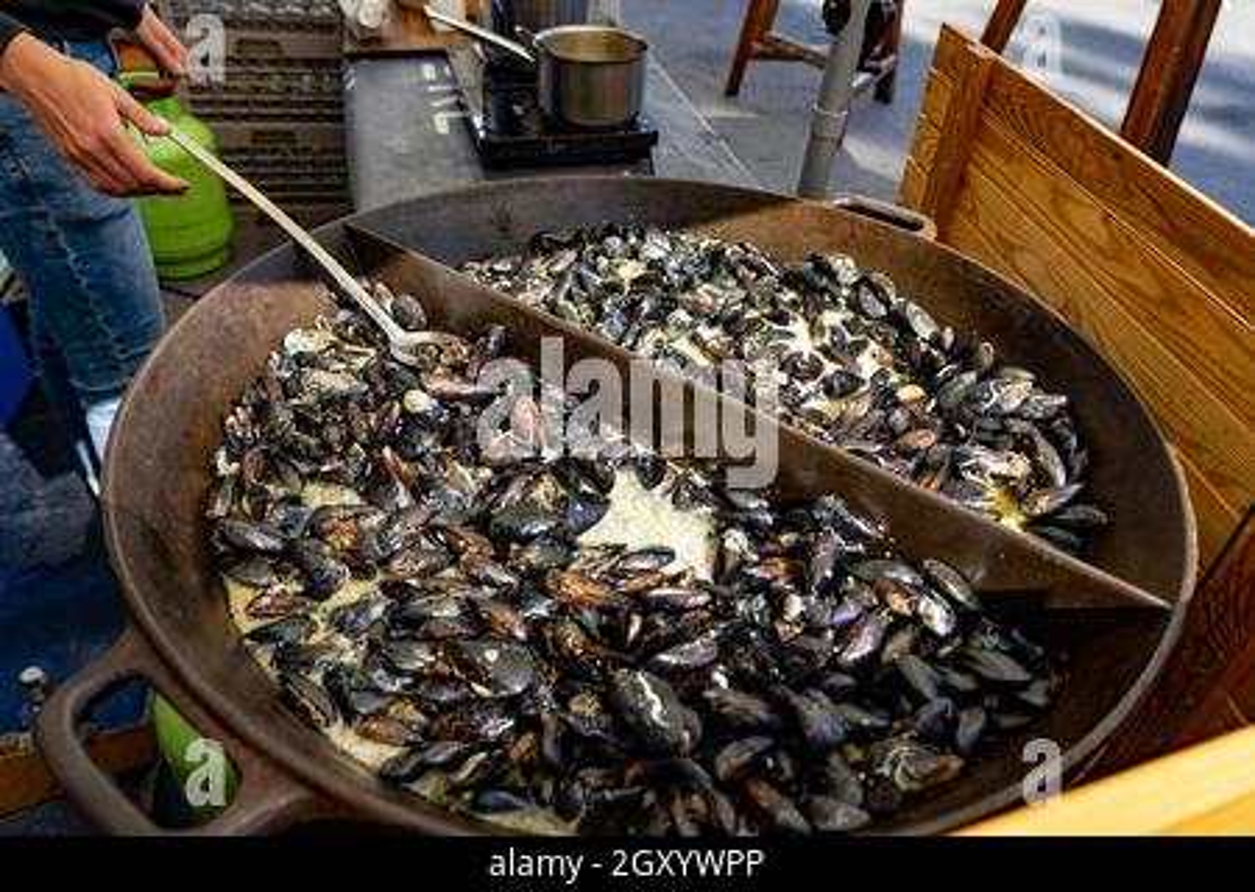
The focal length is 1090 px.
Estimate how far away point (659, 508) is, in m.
1.037
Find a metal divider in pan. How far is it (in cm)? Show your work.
Location: (799, 452)
Opposite edges: (347, 235), (1167, 609)
Span in the image = √((1167 − 347)² + (609 − 235)²) = 901 px
Real span ≈ 79.6 cm
Depth = focal length × real span ÷ span in the image = 1090 × 79.6 ÷ 901 = 96.3 cm
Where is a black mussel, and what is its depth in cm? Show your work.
Location: (910, 762)
Opposite edges: (868, 756), (960, 770)
Span in the image = √((960 − 868)² + (770 − 756)²) = 93 px
Real span ≈ 6.7 cm
Depth = focal length × real span ÷ span in the image = 1090 × 6.7 ÷ 93 = 78.5 cm
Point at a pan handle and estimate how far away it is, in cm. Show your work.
Location: (112, 804)
Opposite edges: (46, 703), (344, 815)
Span in the image = √((344 − 46)² + (815 − 703)²) = 318 px
Real span ≈ 20.2 cm
Depth = focal length × real span ÷ span in the image = 1090 × 20.2 ÷ 318 = 69.2 cm
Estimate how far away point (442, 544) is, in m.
0.972
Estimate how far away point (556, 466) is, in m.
1.063
